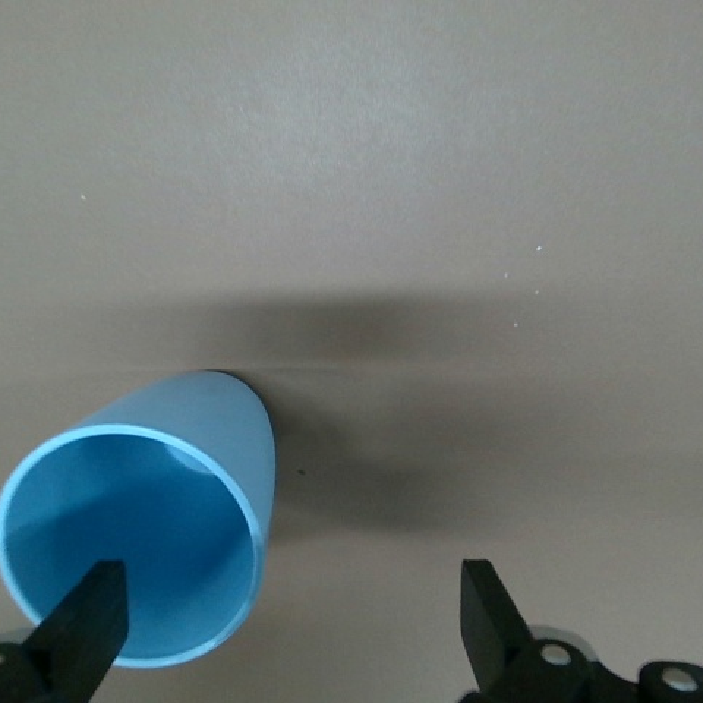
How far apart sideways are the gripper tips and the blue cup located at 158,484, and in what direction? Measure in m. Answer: left: 0.067
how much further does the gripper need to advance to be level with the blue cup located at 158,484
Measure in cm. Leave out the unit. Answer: 8.9
